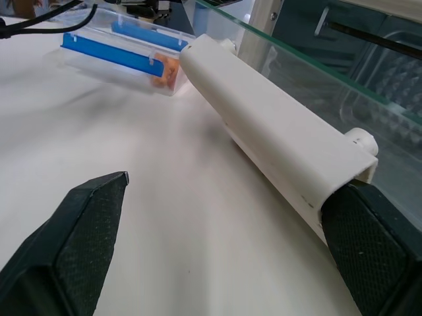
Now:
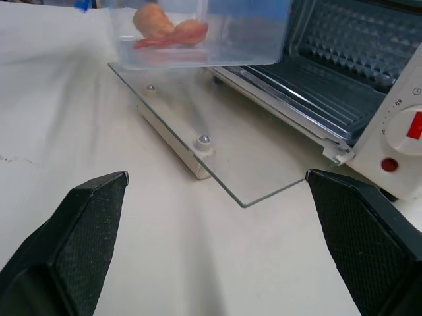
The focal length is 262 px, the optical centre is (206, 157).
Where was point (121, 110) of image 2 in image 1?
hidden
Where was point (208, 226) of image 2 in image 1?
out of view
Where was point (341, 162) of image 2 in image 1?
out of view
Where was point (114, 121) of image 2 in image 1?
hidden
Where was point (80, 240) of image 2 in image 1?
on the gripper
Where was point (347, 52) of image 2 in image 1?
out of view
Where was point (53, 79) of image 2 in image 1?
[44, 126]
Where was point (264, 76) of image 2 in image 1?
hidden
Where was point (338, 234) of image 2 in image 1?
on the gripper
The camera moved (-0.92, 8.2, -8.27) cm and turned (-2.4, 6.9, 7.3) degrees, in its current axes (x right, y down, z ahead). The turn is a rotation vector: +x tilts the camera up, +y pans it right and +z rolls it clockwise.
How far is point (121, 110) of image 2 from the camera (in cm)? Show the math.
In image 1: hidden, so can't triangulate
Estimated depth ≈ 29.7 cm
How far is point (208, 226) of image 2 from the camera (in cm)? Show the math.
In image 1: out of view, so can't triangulate
Estimated depth ≈ 19.0 cm
